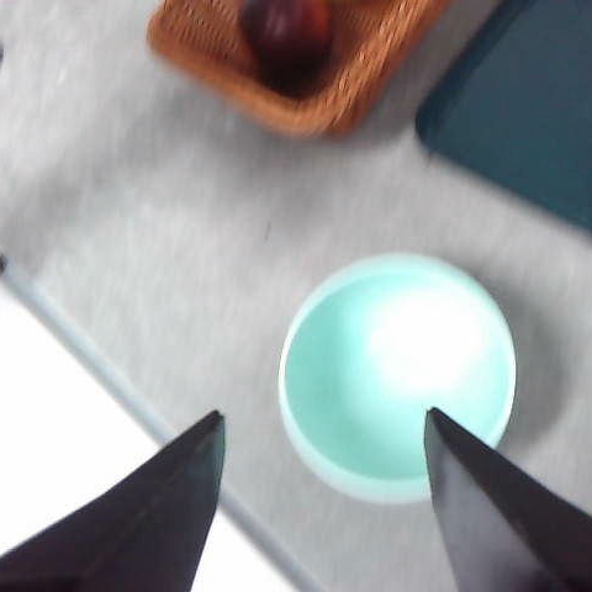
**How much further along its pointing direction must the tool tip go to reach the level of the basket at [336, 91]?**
25.1 cm

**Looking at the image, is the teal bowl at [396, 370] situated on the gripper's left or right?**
right

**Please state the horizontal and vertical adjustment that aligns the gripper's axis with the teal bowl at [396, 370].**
right by 4.4 cm; down by 9.1 cm

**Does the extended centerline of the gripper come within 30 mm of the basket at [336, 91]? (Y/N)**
N

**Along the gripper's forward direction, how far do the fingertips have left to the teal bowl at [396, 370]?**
18.9 cm

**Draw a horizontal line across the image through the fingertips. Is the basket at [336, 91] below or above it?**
above

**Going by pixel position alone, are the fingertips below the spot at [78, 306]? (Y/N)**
Y

